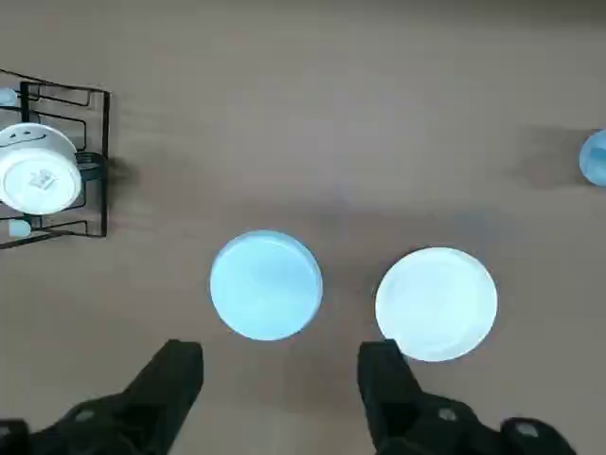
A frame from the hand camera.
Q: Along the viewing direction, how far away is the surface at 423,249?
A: 0.562 m.
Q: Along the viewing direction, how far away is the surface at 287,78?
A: 0.538 m.
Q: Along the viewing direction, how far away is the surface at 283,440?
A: 0.640 m.
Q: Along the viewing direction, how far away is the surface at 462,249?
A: 0.564 m.
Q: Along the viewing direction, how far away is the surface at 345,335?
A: 0.599 m.
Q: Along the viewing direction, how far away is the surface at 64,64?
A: 0.556 m.
